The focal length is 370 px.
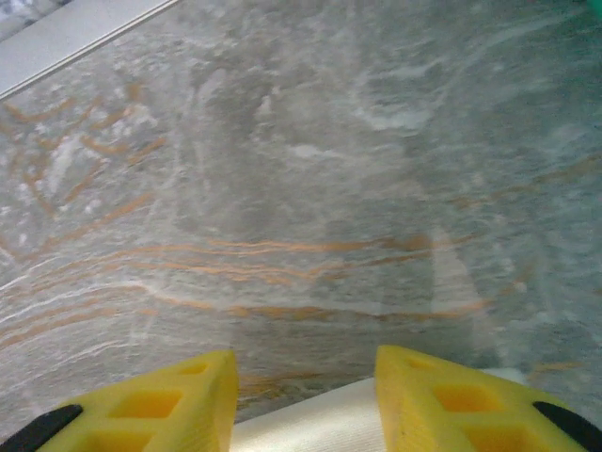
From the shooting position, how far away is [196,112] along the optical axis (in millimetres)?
111

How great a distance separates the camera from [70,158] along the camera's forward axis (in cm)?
11.8

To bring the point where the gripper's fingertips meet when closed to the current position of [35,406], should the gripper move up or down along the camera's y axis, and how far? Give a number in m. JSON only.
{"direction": "down", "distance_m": 0.023}

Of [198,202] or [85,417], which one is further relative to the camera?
[198,202]

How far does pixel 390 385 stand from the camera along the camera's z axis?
8.1 centimetres

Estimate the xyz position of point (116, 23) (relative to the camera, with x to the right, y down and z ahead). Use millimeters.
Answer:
(-62, -68, 121)

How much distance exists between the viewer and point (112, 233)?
4.50 inches

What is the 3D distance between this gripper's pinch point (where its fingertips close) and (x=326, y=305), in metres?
0.017

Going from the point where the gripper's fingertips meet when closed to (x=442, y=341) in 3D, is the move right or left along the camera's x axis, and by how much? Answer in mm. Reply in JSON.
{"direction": "right", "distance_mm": 35}

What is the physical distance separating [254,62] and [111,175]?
0.057 m

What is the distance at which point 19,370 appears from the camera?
119 mm

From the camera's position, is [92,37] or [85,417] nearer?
[85,417]

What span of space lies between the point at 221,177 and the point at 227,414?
63 millimetres

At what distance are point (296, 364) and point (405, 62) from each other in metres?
0.088

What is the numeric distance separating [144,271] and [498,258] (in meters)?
0.100

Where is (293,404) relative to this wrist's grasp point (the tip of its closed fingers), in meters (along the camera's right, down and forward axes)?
(-0.003, 0.014, 0.008)

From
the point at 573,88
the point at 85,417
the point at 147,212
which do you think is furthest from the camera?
the point at 147,212

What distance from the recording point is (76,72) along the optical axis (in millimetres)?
120

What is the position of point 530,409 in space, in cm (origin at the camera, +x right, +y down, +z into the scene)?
(3.8, 3.1, 6.1)

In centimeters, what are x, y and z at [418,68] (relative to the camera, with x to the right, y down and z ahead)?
(3.1, -4.3, 9.8)

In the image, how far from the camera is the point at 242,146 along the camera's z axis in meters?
0.107

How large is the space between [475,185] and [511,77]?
29mm

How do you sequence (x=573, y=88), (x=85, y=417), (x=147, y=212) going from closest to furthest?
(x=85, y=417) → (x=573, y=88) → (x=147, y=212)

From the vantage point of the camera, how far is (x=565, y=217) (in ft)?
0.296

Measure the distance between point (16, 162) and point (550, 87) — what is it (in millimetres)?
163

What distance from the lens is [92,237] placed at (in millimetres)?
116
